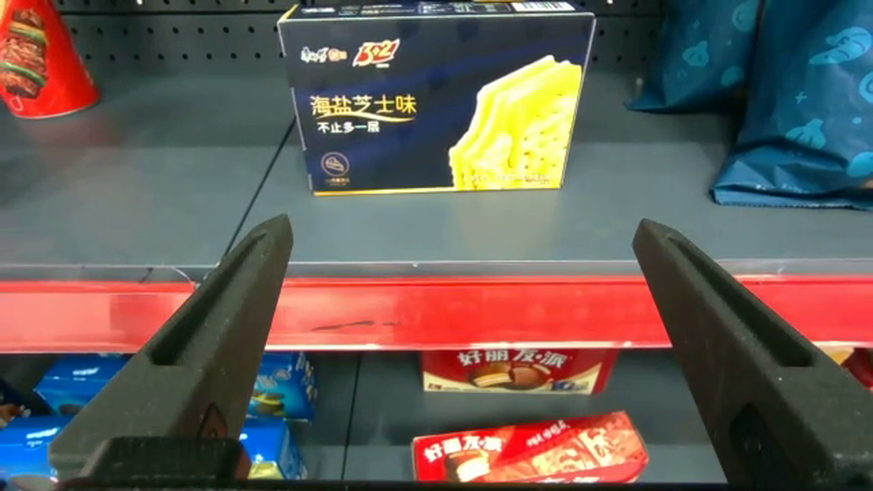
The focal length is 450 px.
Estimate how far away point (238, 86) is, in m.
0.441
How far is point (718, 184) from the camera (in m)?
0.288
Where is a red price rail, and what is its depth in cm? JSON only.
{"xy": [437, 314], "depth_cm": 24.8}
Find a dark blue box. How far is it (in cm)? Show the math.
Position in the image: (437, 102)
Edge pixels: (292, 101), (579, 92)
Apparent size = √((579 - 292)² + (101 - 92)²) = 287 px
Actual size ≈ 17.7 cm
Distance = focal length · actual size / apparent size = 450 · 17.7 / 287 = 27.8 cm
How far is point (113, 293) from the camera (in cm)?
23.7
